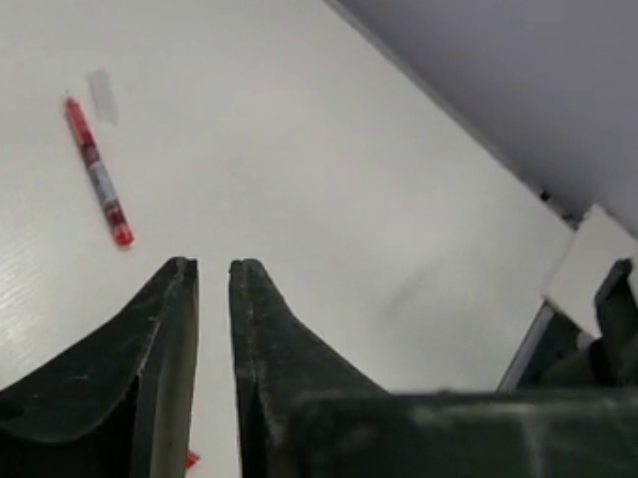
the red pen at pixel 77,122 left-right relation to gripper ... left
the red pen at pixel 77,122 approach depth from the gripper tips ... 10.2 in
